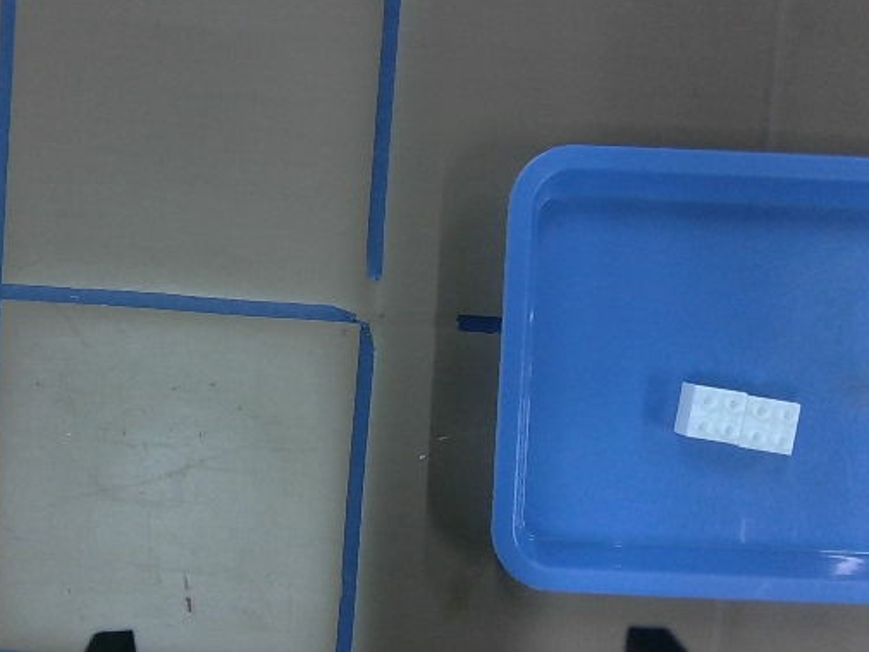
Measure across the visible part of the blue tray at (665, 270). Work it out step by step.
Physical span ≈ 26.2 cm
Opposite edges: (679, 594), (696, 152)
Span in pixels = √((696 − 679)² + (594 − 152)²) = 442 px
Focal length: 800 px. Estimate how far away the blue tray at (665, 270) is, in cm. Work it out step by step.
Depth = focal length × physical span / span in pixels = 800 × 26.2 / 442 = 47.4 cm
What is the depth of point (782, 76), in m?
0.490
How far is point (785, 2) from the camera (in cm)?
48.8
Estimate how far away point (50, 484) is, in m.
0.517
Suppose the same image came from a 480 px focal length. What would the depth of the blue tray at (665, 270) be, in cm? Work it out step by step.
Depth = focal length × physical span / span in pixels = 480 × 26.2 / 442 = 28.5 cm
